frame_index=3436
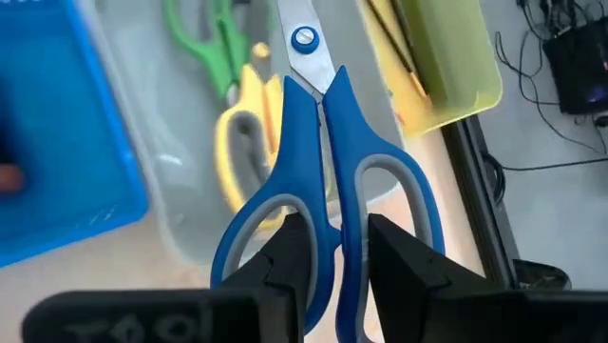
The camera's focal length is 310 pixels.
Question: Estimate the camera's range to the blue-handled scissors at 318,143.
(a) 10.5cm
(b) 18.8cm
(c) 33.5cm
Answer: (a)

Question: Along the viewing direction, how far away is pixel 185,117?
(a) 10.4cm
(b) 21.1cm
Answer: (b)

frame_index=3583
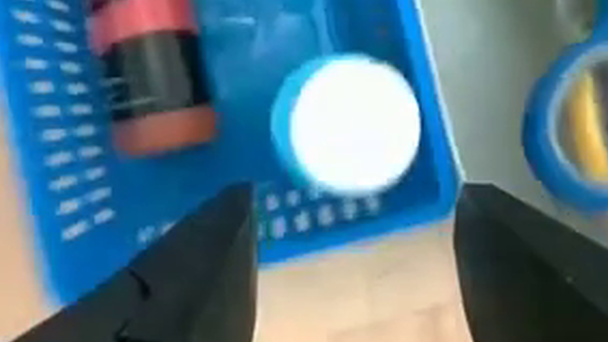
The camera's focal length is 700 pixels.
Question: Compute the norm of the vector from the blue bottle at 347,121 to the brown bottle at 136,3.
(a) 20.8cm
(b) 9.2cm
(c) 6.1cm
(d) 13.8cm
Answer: (b)

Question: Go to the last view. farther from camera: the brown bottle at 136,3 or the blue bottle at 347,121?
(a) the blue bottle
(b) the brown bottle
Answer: (b)

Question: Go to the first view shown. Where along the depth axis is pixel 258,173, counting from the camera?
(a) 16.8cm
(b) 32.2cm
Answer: (a)

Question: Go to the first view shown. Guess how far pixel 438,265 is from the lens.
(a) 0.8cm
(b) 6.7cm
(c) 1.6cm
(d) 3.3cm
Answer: (b)

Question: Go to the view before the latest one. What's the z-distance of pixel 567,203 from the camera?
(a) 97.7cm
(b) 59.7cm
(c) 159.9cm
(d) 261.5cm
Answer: (c)

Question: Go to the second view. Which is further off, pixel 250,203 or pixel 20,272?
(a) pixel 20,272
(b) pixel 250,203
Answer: (a)

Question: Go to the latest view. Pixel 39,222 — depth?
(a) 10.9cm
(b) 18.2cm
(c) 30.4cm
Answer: (b)

